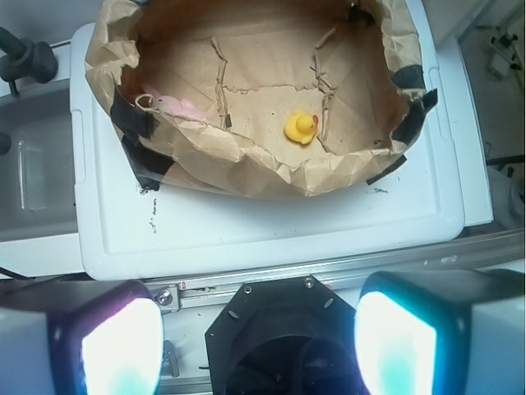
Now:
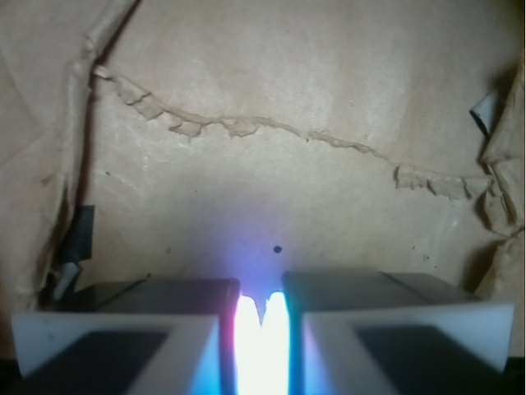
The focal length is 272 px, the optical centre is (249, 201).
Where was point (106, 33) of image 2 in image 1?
[220, 77]
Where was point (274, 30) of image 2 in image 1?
[257, 65]
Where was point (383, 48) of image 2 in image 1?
[283, 61]
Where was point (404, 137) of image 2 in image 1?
[294, 79]
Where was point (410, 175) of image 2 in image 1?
[298, 87]
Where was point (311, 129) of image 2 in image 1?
[272, 84]
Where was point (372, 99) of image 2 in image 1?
[284, 73]
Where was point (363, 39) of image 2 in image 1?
[277, 60]
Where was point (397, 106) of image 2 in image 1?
[290, 72]
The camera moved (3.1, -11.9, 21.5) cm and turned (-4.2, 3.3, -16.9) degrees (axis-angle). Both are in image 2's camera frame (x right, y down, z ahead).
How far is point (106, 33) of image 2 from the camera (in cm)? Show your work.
Match in image 1: (220, 77)
Lens distortion: too large to triangulate
Depth by eye ≈ 6.4 cm
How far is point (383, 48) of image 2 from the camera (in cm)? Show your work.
Match in image 1: (283, 61)
Lens distortion: too large to triangulate
Depth by eye ≈ 6.8 cm
